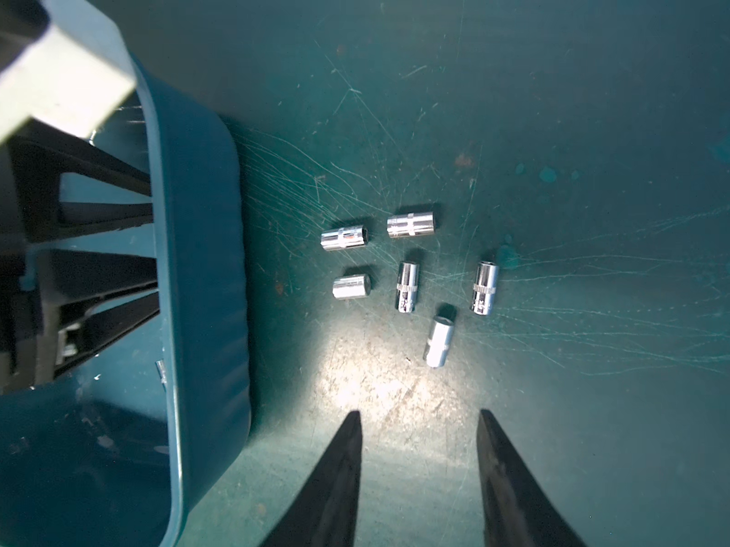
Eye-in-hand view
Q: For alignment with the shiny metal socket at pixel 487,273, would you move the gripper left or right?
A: Right
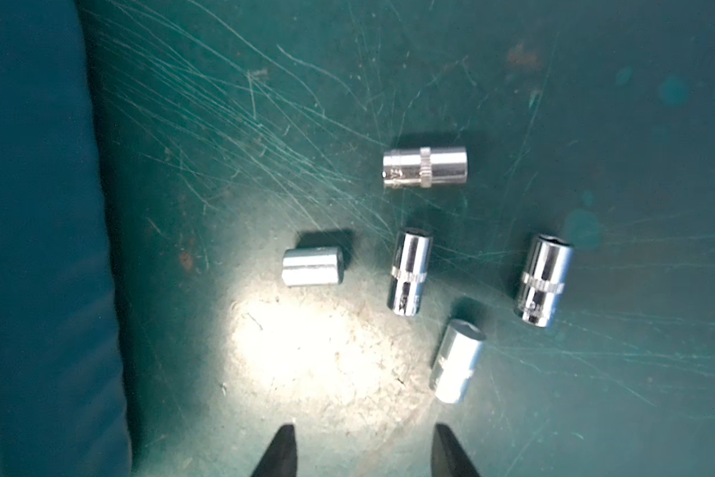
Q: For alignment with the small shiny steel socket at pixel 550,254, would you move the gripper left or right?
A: Right
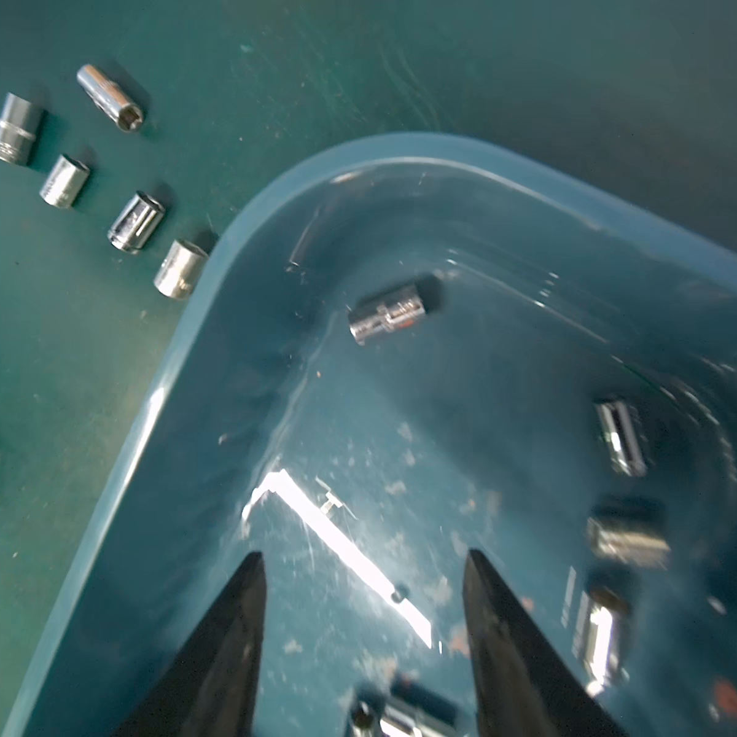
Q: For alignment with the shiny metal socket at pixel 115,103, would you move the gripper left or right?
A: Left
